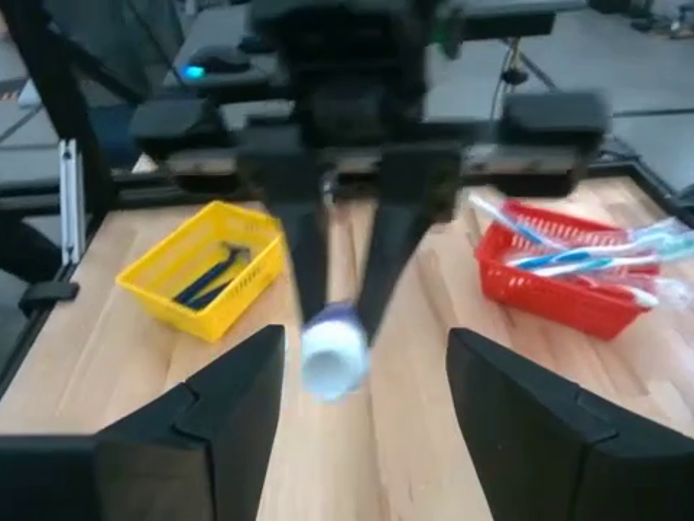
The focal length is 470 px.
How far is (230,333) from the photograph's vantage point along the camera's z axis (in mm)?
460

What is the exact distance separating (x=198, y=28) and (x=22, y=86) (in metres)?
3.152

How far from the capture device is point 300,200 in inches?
6.99

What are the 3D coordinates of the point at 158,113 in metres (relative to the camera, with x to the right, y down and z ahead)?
(-0.077, -0.059, 0.187)

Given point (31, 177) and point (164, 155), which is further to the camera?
point (31, 177)

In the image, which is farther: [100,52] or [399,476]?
[100,52]

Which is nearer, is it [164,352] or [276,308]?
[164,352]

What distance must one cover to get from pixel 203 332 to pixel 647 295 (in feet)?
1.273

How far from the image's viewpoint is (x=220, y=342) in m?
0.451

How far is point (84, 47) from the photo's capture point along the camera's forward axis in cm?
50.8

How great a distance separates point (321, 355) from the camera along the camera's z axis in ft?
0.406

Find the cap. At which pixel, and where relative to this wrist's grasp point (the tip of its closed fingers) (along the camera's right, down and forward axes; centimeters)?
(333, 355), offset (-1.1, 0.6, 1.4)

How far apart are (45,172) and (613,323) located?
282.9cm

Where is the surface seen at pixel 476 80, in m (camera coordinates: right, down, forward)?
(0.860, -1.200, 3.148)

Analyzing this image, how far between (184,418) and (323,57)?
0.493ft

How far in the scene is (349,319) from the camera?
142mm

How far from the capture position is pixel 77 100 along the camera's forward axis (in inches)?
21.24

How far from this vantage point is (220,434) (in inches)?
2.38
